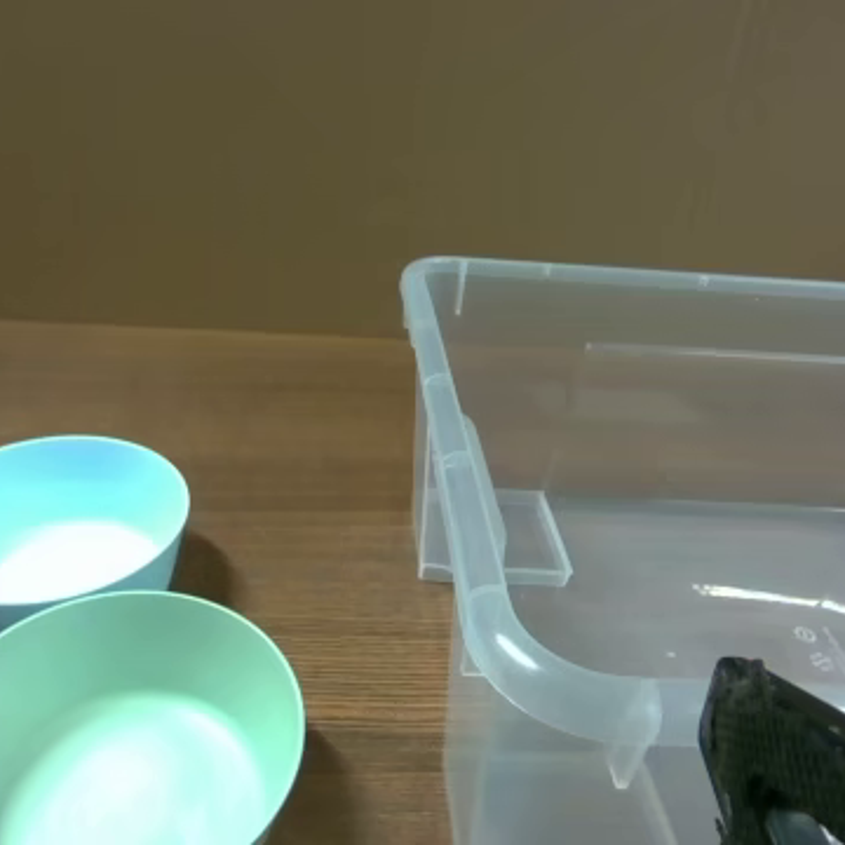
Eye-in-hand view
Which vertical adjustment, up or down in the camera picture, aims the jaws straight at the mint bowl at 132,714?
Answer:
Go down to aim at the mint bowl at 132,714.
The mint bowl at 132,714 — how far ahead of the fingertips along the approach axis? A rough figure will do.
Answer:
Close to 14 centimeters.
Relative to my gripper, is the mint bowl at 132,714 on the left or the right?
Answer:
Looks like left.
